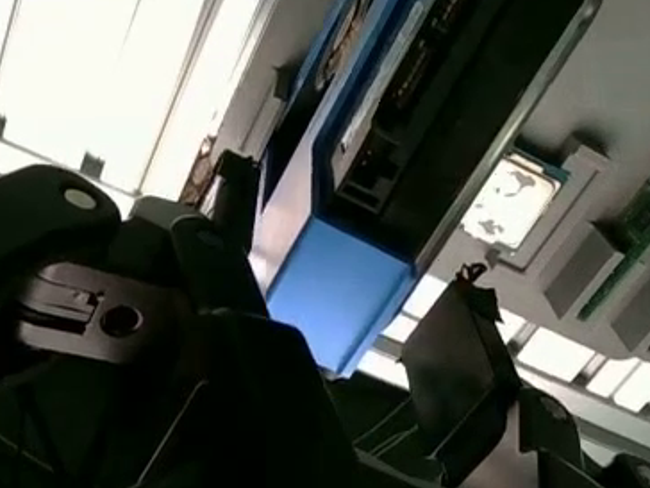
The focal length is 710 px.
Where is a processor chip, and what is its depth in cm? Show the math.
Pixel: (518, 192)
Endpoints: (484, 242), (536, 165)
Apparent size = sqrt((536 - 484)^2 + (242 - 165)^2) = 93 px
Real size ≈ 3.4 cm
Depth = focal length * real size / apparent size = 710 * 3.4 / 93 = 26.0 cm
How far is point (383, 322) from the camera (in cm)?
13.0
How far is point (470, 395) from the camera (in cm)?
12.8
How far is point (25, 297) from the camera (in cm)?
9.4
